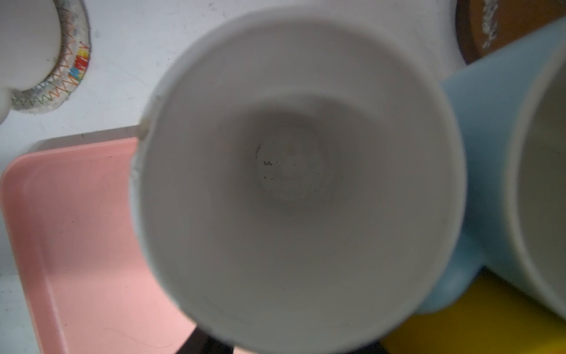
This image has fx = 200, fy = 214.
[request] Camera-wise, the surface at x=81, y=134 or the surface at x=451, y=23, which is closer?
[reply] The surface at x=451, y=23
[request] Is the camera more than 40 centimeters away from the surface at x=93, y=64?
[reply] No
[request] Taking the surface at x=335, y=278 as the reference, how far behind it is the surface at x=166, y=42 in depth?
[reply] 8 centimeters
[request] Would the surface at x=130, y=11 be more than 6.6 centimeters from the camera in this shot?
[reply] Yes
[request] Estimate the distance between the camera and the surface at x=46, y=267.
[reply] 17 centimeters
